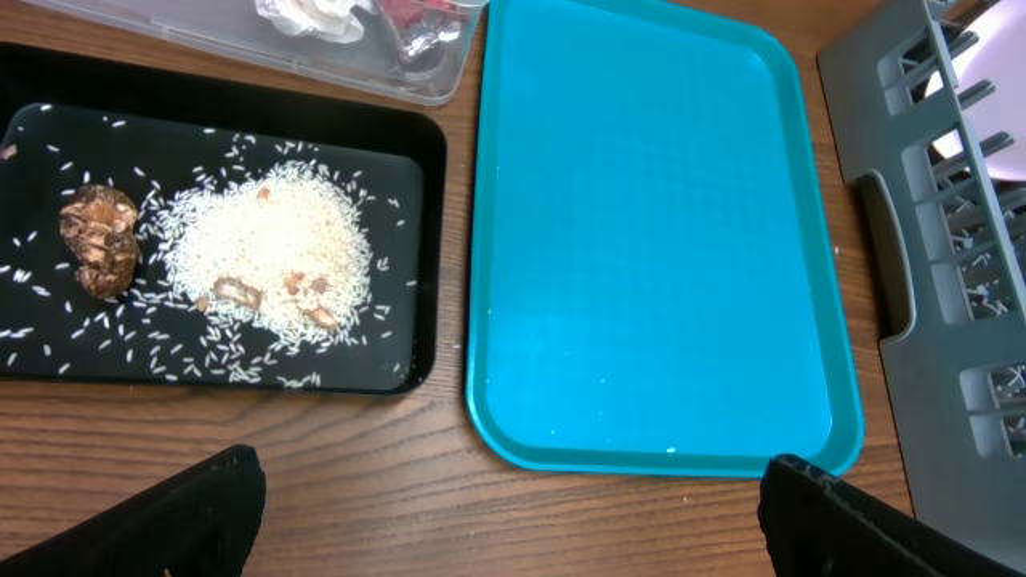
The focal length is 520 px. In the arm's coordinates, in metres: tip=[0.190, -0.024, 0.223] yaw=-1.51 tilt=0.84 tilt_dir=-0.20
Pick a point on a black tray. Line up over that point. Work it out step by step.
Black tray: at (93, 88)
Going straight down, the gripper lands at: (402, 475)
Error right in the image ≈ -0.202 m
Error up in the image ≈ 0.218 m
Image right, in the arm's axes = (cos(yaw), sin(yaw)) = (cos(-1.51), sin(-1.51)) = (0.061, -0.998)
Image up, in the arm's axes = (-sin(yaw), cos(yaw)) = (0.998, 0.061)
Move = error right × image right + error up × image up = -0.202 × (0.061, -0.998) + 0.218 × (0.998, 0.061) = (0.205, 0.215) m
New position = tip + move = (0.190, -0.024) + (0.205, 0.215) = (0.395, 0.191) m
Distance to move = √(0.205² + 0.215²) = 0.297 m
Already lined up (within 0.02 m)? 0.297 ≥ 0.02, so no
